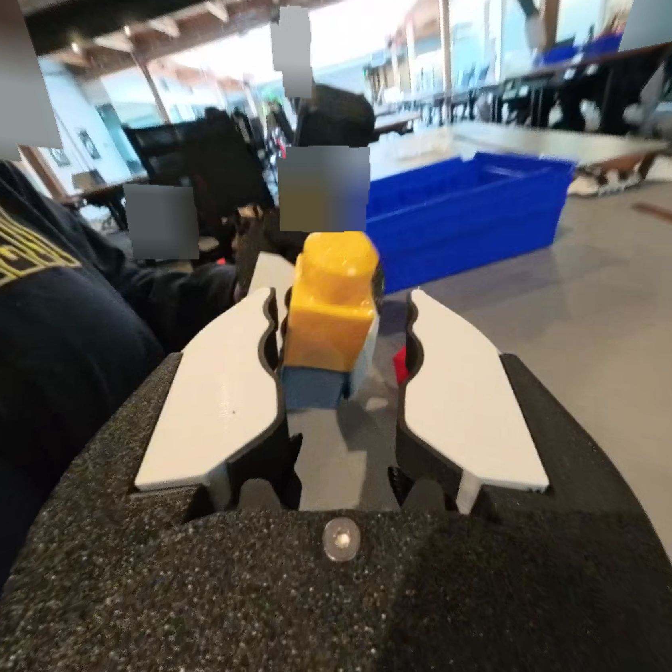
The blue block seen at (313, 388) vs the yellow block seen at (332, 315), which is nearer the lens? the yellow block
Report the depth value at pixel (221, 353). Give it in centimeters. ~9.2cm
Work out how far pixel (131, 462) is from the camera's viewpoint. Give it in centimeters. ~6.5cm
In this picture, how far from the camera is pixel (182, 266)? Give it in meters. ~1.372m
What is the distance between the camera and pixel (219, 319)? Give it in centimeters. ~10.5cm
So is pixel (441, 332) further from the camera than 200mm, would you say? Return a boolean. false
